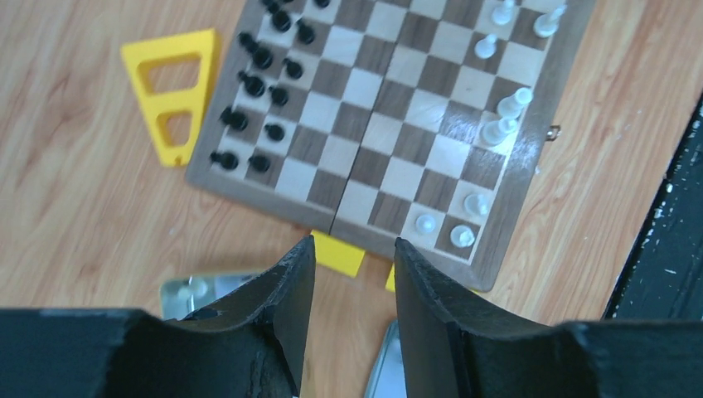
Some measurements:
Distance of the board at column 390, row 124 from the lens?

About 0.306 m

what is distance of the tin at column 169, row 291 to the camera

About 0.301 m

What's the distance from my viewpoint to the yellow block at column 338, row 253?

About 0.309 m

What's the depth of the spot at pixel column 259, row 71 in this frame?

About 0.319 m

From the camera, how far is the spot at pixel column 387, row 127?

About 0.306 m

